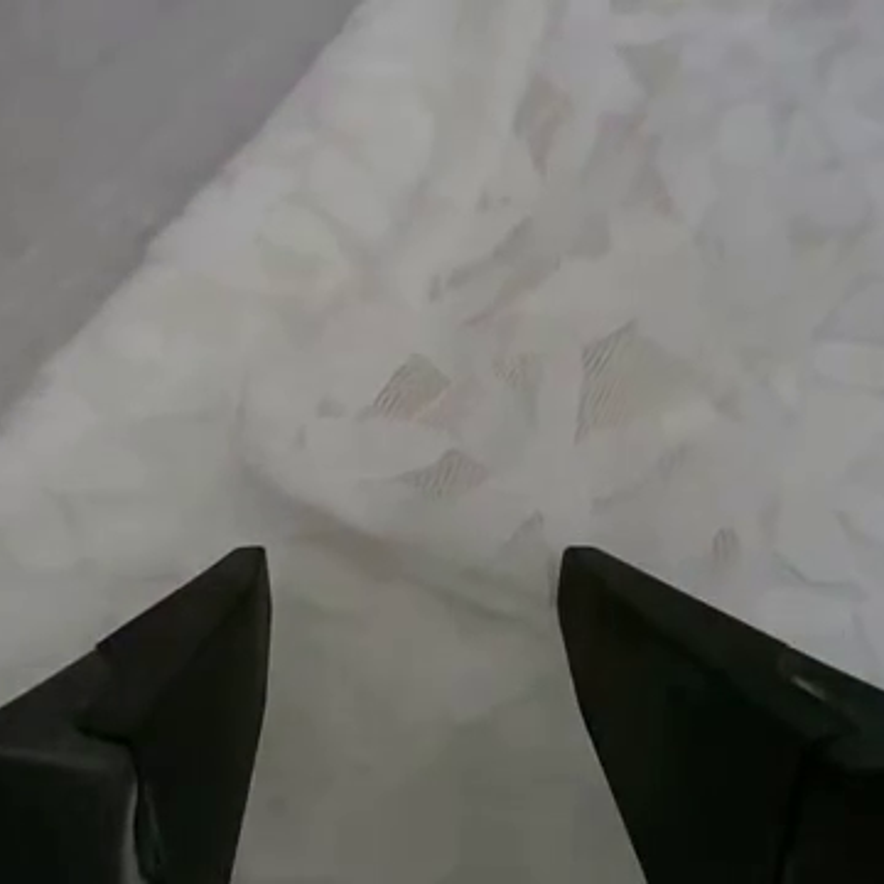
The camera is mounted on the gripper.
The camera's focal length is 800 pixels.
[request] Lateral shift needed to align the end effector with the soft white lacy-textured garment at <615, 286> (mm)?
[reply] 42 right
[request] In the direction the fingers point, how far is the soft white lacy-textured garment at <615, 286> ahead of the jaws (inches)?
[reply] 2.2
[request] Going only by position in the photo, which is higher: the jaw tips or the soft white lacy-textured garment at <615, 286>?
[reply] the soft white lacy-textured garment at <615, 286>
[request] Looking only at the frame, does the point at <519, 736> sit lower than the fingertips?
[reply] yes
